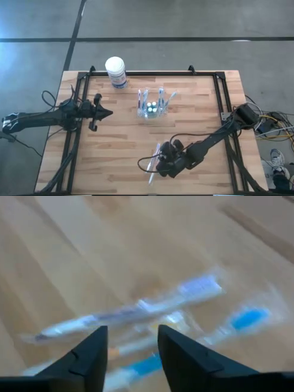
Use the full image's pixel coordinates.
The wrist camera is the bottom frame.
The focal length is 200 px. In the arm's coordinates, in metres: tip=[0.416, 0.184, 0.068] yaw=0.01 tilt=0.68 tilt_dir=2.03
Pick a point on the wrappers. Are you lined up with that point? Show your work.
Wrappers: at (144, 310)
Going straight down, the gripper lands at: (157, 340)
Error right in the picture ~ -0.012 m
Error up in the picture ~ 0.029 m
Picture right, in the arm's axes = (cos(yaw), sin(yaw)) = (cos(0.01), sin(0.01)) = (1.000, 0.010)
Picture up, in the arm's axes = (-sin(yaw), cos(yaw)) = (-0.010, 1.000)
Move = error right * picture right + error up * picture up = -0.012 * (1.000, 0.010) + 0.029 * (-0.010, 1.000) = (-0.012, 0.029) m
Target = tip + move = (0.416, 0.184) + (-0.012, 0.029) = (0.404, 0.213) m
Distance to move = sqrt((-0.012)**2 + 0.029**2) = 0.031 m
Lined up (within 0.02 m)? 0.031 >= 0.02, so no
